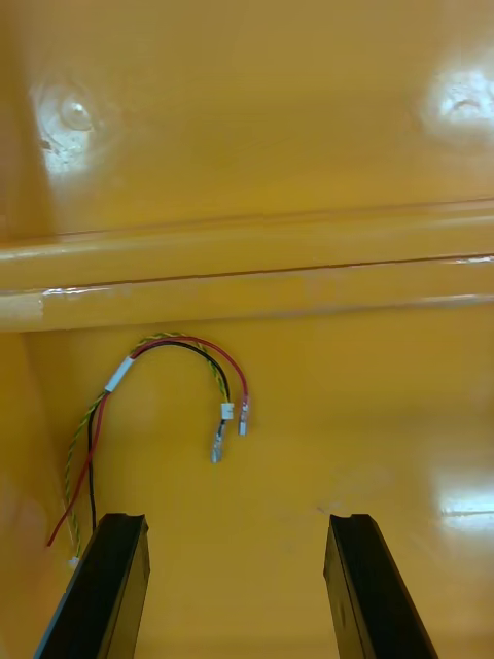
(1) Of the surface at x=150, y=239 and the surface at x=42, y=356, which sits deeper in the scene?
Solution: The surface at x=42, y=356.
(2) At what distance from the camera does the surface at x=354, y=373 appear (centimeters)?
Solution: Approximately 21.6 cm.
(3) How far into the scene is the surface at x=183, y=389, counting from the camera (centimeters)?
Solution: Approximately 22.1 cm.
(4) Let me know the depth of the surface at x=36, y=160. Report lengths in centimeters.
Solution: Approximately 19.4 cm.
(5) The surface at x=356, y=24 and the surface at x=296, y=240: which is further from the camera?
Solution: The surface at x=356, y=24.
